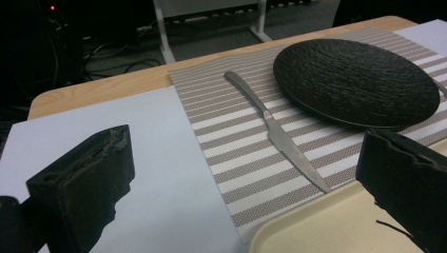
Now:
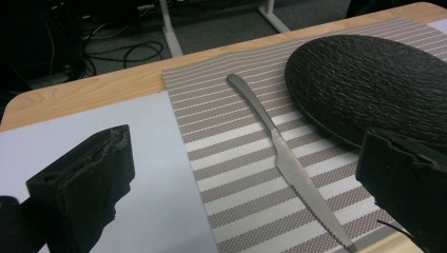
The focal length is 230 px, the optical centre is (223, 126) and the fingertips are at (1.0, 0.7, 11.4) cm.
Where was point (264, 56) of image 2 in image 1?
[255, 58]
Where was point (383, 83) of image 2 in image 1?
[355, 75]
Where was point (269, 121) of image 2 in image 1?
[262, 105]
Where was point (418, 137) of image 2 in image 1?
[382, 112]
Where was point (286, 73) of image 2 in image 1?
[274, 69]
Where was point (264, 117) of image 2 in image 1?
[257, 102]
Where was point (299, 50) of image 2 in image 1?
[285, 50]
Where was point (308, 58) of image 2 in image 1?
[292, 57]
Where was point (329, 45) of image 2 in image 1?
[310, 47]
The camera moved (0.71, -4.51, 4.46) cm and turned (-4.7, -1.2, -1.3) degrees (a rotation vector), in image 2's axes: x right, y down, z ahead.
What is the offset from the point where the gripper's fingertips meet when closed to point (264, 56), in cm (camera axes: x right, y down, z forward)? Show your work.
In image 1: (255, 58)
Lens distortion: small
Corrected for the turn = (255, 58) rotated by (4.7, 1.2, 1.3) degrees = (263, 37)
Shift in y = 37 − 56 = -19 px
Pixels from centre = 37 − 126 = -89 px
Depth = (focal length × move down − pixels from centre × move ahead) / shift = (230 × (-4.51) − (-89) × 4.46) / (-19) = (-1037.3 − (-396.94)) / (-19) = -640.36 / (-19) = 33.7 cm
Right of the camera = (x − centre x) × depth / focal length = (264 − 223) × 33.7 / 230 = 6.0 cm
Down from the camera = (y − centre y) × depth / focal length = (56 − 126) × 33.7 / 230 = -10.3 cm
From the fingertips = (right, down, depth) − fingertips = (6.0, -10.3, 33.7) − (1.0, 0.7, 11.4) = (5.0, -11.0, 22.3) cm
Between the fingers? no
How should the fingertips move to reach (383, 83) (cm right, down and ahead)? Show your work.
In image 1: (355, 75)
Lens distortion: small
Corrected for the turn = (355, 75) rotated by (4.7, 1.2, 1.3) degrees = (366, 57)
Shift in y = 57 − 83 = -26 px
Pixels from centre = 57 − 126 = -69 px
Depth = (focal length × move down − pixels from centre × move ahead) / shift = (230 × (-4.51) − (-69) × 4.46) / (-26) = (-1037.3 − (-307.74)) / (-26) = -729.56 / (-26) = 28.1 cm
Right of the camera ≈ 19.7 cm
Down from the camera ≈ -5.4 cm
From the fingertips = (right, down, depth) − fingertips = (19.7, -5.4, 28.1) − (1.0, 0.7, 11.4) = (18.7, -6.1, 16.7) cm
Between the fingers? no
